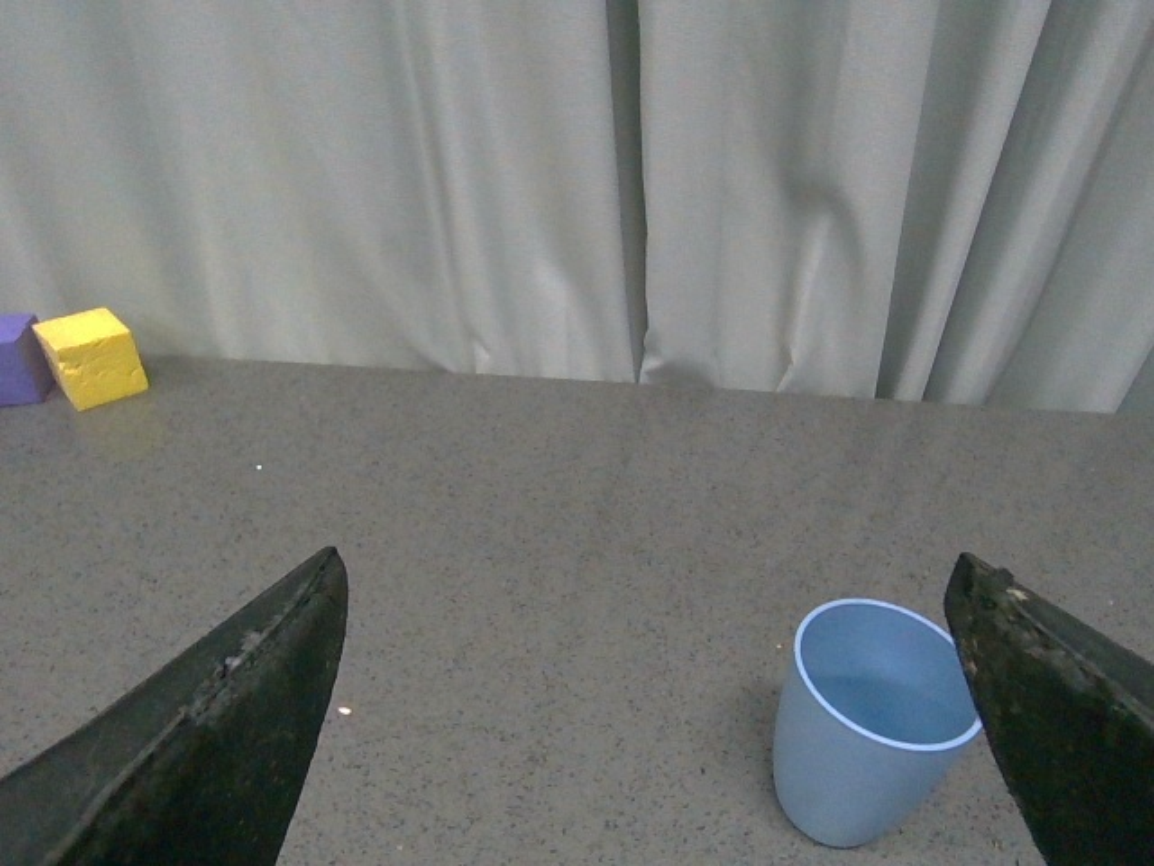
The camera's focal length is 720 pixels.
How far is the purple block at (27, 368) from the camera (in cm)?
61.5
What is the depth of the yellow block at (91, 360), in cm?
62.4
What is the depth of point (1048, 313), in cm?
67.3
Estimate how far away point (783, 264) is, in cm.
63.8
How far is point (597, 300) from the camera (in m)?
0.652
